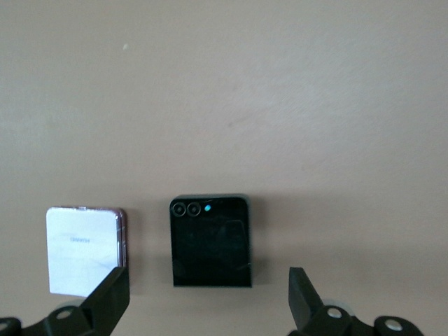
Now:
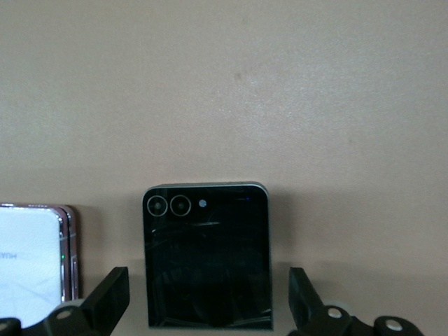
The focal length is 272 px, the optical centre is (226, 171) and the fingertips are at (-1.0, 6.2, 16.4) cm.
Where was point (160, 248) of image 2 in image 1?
[181, 236]
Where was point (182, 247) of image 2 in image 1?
[195, 235]
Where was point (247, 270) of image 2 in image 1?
[235, 250]
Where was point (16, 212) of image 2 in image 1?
[88, 212]
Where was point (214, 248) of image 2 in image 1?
[214, 235]
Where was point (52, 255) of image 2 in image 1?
[112, 240]
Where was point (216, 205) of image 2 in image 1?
[216, 209]
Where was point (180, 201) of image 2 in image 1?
[193, 206]
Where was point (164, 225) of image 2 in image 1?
[183, 222]
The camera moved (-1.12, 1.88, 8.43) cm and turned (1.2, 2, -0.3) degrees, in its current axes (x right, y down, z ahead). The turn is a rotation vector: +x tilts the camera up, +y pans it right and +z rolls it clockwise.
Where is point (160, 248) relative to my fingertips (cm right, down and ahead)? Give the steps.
Match in image 1: (181, 236)
Lens distortion: small
Corrected for the turn = (181, 236) rotated by (-1.2, -2, 0.3) degrees = (171, 242)
Disparity in x = 171 - 160 = 11 px
Pixels from centre = 171 - 226 = -55 px
Depth = (focal length · move right - pixels from centre · move ahead) / disparity = (272 · (-1.12) - (-55) · 8.43) / 11 = (-304.64 - (-463.65)) / 11 = 159.01 / 11 = 14.5 cm
Right of the camera = (x - centre x) · depth / focal length = (160 - 226) · 14.5 / 272 = -3.5 cm
Down from the camera = (y - centre y) · depth / focal length = (248 - 171) · 14.5 / 272 = 4.1 cm
From the fingertips = (right, down, depth) - fingertips = (-3.5, 4.1, 14.5) - (-1.0, 6.2, 16.4) = (-2.5, -2.1, -1.9) cm
Between the fingers? no
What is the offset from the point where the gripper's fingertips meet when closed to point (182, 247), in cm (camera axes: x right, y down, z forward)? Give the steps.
Match in image 1: (195, 235)
Lens distortion: small
Corrected for the turn = (195, 235) rotated by (-1.2, -2, 0.3) degrees = (185, 241)
Disparity in y = 241 - 247 = -6 px, too small to triangulate
Depth by eye ≈ 15.0 cm
Right of the camera = (x - centre x) · depth / focal length = (182 - 226) · 15.0 / 272 = -2.4 cm
Down from the camera = (y - centre y) · depth / focal length = (247 - 171) · 15.0 / 272 = 4.2 cm
From the fingertips = (right, down, depth) - fingertips = (-2.4, 4.2, 15.0) - (-1.0, 6.2, 16.4) = (-1.4, -2.0, -1.4) cm
Between the fingers? no
